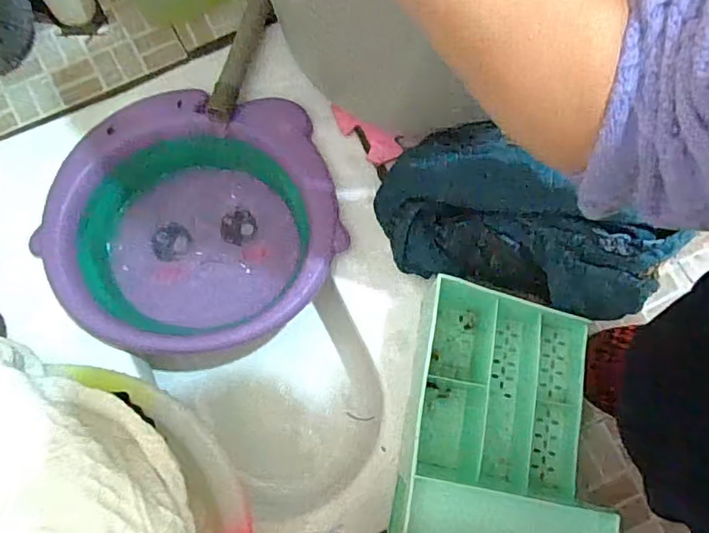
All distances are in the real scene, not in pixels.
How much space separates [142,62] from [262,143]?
0.179 metres

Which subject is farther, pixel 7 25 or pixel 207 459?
pixel 7 25

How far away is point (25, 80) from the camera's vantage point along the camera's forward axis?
2.012ft

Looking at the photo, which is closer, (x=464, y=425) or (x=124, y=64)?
(x=464, y=425)

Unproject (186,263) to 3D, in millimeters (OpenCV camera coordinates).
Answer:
(-198, -4, 628)

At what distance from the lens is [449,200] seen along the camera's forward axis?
20.54 inches

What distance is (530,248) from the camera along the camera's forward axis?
0.518 metres

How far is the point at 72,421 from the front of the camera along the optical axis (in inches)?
13.51

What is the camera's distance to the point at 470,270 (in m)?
0.535

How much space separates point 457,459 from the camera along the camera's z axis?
0.528 m

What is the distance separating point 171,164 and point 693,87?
52.6 cm

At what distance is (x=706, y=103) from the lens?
0.235m

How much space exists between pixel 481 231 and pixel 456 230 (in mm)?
23

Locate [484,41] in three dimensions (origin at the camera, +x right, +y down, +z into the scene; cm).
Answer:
(6.1, -10.6, 25.0)

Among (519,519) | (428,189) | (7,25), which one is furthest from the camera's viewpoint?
(7,25)

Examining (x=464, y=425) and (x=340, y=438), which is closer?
(x=464, y=425)

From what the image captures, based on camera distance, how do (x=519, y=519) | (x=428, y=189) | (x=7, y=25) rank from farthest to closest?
(x=7, y=25) > (x=428, y=189) > (x=519, y=519)

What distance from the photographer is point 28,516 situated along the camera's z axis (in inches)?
12.20

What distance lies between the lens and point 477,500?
424 millimetres

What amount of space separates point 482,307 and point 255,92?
35.1cm

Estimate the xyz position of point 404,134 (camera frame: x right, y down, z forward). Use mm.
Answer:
(55, -147, 594)

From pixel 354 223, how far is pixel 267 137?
0.138m

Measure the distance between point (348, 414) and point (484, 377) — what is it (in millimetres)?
172
